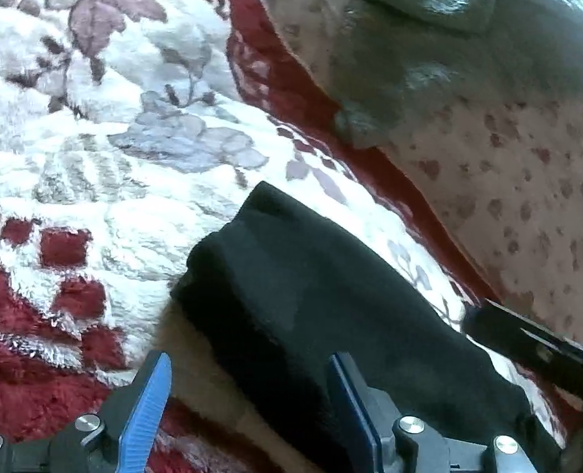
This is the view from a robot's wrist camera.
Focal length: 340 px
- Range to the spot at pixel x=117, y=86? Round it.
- 0.24 m
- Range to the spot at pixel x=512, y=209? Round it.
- 0.45 m
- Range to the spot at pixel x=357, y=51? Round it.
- 0.43 m
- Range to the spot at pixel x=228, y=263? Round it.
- 0.14 m
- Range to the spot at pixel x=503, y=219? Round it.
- 0.45 m
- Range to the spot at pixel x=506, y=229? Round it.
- 0.45 m
